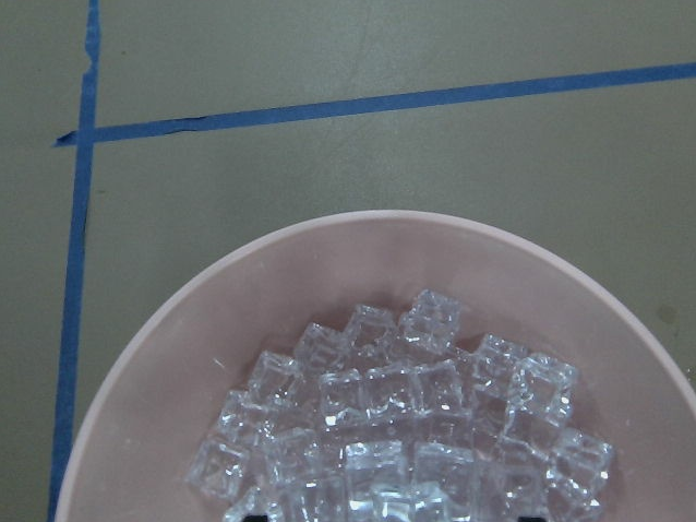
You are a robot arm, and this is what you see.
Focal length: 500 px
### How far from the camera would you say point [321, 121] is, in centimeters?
30 cm

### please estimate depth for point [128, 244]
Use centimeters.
28 cm

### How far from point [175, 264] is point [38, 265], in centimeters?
8 cm

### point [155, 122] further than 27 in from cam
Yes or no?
no

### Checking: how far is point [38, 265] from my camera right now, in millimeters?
282 mm

